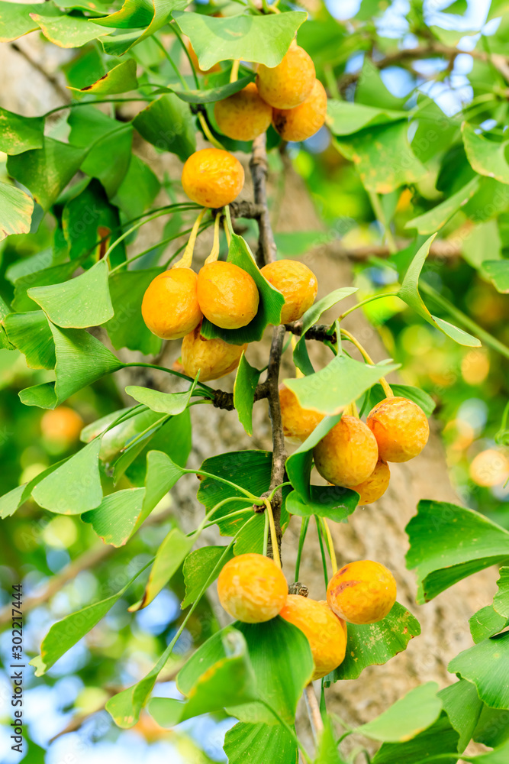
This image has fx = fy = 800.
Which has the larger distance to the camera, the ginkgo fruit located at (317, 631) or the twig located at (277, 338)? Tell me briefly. The twig, it's more distant.
